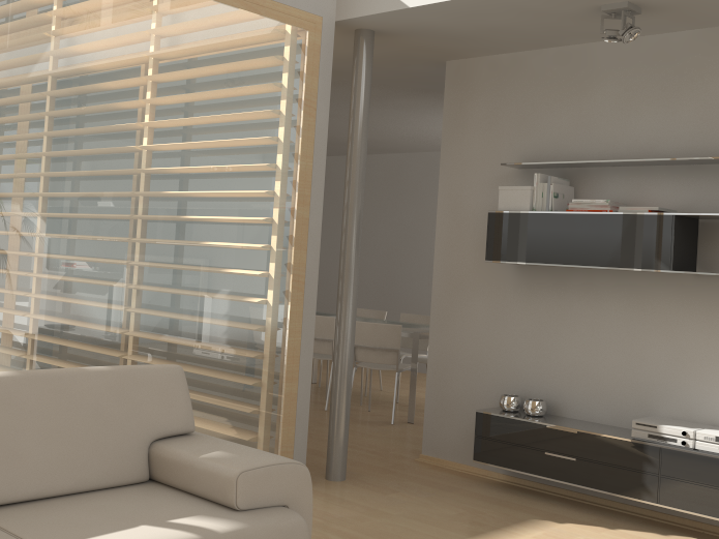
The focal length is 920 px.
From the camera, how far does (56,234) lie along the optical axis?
13.8ft

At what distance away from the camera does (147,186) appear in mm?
4511

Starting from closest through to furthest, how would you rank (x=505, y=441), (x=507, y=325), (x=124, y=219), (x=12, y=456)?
(x=12, y=456) → (x=124, y=219) → (x=505, y=441) → (x=507, y=325)

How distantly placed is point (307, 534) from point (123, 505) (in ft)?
2.09

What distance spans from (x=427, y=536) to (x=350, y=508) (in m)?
0.57

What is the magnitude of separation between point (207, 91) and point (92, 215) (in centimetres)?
90

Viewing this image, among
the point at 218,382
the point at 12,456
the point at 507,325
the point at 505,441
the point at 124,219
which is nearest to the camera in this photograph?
the point at 12,456

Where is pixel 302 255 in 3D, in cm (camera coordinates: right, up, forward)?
(-32, 8, 526)

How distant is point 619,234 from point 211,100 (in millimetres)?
2273

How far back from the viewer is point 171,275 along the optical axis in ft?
15.2

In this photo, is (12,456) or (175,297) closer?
(12,456)

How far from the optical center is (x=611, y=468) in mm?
4872

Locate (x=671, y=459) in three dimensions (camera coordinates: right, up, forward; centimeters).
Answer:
(159, -97, 464)

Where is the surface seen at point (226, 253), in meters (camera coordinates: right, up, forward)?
(-0.70, 0.08, 4.88)

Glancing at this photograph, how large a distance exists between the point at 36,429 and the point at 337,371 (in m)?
2.45

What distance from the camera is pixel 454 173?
6074mm

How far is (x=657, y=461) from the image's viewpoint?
15.4 feet

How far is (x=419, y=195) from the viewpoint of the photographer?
11290 millimetres

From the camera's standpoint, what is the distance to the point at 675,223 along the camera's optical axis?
4.67m

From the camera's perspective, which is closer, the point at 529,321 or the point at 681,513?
the point at 681,513

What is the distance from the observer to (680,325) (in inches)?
194

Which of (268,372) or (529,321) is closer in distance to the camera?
(268,372)

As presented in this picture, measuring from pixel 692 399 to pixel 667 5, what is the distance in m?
2.08
